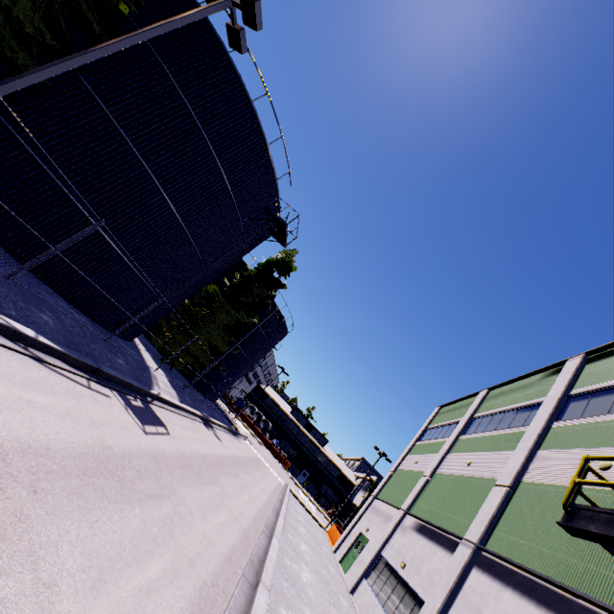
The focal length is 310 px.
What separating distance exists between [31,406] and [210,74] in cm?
1488

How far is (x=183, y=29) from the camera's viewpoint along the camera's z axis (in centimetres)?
1320

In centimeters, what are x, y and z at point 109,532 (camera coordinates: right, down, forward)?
(-301, 345, 469)

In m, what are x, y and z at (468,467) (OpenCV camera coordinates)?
(8.43, 8.38, 16.02)

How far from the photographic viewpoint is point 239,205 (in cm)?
1723

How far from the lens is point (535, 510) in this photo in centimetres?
1011

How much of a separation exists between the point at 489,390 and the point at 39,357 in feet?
79.4

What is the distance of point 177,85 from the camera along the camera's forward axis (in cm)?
1322

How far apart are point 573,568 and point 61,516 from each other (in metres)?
11.3

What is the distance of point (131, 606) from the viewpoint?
398cm

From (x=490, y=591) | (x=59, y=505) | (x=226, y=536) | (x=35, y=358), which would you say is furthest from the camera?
(x=490, y=591)

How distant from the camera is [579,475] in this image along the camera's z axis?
509cm

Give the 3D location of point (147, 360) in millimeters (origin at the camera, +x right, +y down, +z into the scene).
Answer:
(-10146, 3382, 19500)

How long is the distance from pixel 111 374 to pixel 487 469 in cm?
1637

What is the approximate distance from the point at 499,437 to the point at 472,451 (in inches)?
79.3

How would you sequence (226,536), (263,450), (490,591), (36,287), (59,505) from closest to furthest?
(59,505)
(226,536)
(490,591)
(36,287)
(263,450)

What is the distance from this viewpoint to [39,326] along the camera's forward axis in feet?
29.1

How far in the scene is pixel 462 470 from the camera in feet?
53.5

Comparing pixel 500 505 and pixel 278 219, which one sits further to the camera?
pixel 278 219

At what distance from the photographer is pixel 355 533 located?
75.5 ft

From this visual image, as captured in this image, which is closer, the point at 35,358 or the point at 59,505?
the point at 59,505

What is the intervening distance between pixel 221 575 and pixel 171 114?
1610cm
